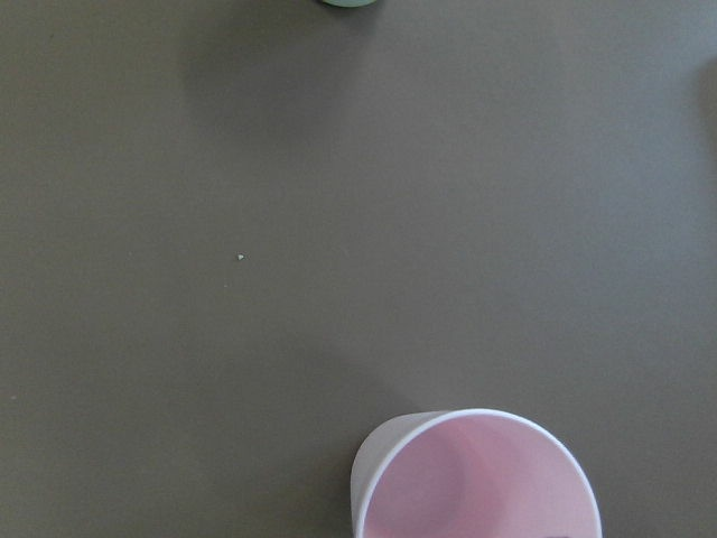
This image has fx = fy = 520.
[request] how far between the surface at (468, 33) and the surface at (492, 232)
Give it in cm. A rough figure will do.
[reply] It's about 12 centimetres.
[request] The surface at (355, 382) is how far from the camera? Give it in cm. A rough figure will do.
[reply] Roughly 25 centimetres from the viewpoint.
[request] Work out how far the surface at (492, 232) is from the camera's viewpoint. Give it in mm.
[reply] Roughly 276 millimetres from the viewpoint.
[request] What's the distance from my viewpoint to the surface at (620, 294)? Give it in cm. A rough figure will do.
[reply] Depth: 28 centimetres.
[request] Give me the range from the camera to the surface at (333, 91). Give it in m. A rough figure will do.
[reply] Somewhere near 0.27 metres.
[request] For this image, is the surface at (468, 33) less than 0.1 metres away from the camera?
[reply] no
